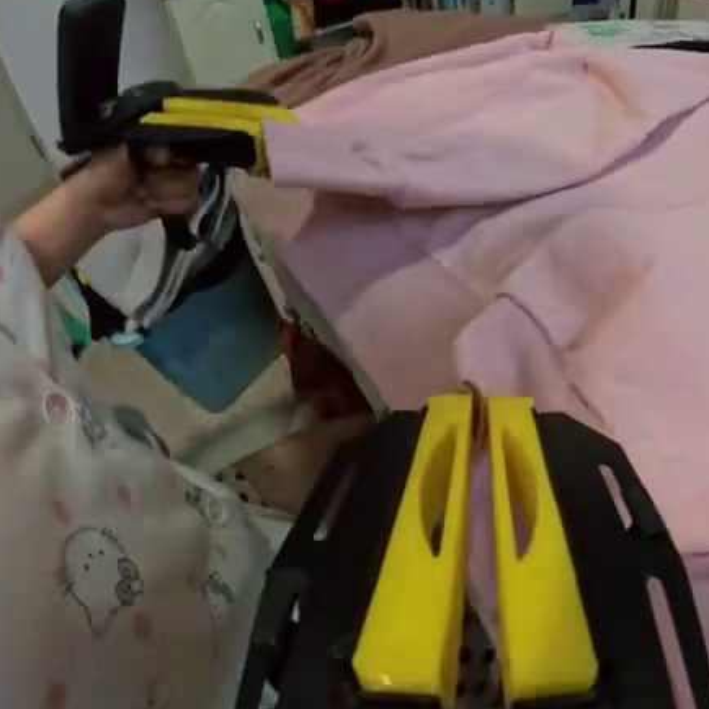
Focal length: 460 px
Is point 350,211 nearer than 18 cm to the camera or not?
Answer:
No
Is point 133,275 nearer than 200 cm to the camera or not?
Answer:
Yes
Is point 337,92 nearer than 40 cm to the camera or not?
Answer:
No
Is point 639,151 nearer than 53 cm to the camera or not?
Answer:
Yes
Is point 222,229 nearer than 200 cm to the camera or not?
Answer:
Yes
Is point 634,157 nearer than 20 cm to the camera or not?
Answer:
No
